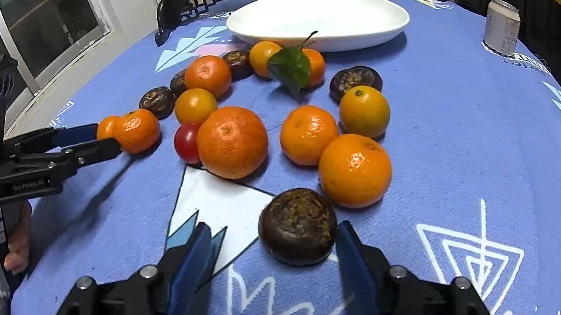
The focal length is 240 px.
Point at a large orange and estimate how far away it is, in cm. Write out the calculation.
Location: (310, 127)
Edge pixels: (289, 158), (324, 110)
Apparent span = √((324 − 289)² + (158 − 110)²) = 59 px
Physical span ≈ 3.7 cm
Distance = focal length × physical span / apparent span = 240 × 3.7 / 59 = 15.1 cm
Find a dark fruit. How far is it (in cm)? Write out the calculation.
Location: (297, 228)
Edge pixels: (258, 227), (336, 227)
Apparent span = 336 − 258 = 78 px
Physical span ≈ 3.8 cm
Distance = focal length × physical span / apparent span = 240 × 3.8 / 78 = 11.7 cm
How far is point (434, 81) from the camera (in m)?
0.19
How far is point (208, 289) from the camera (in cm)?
11.4
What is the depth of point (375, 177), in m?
0.11
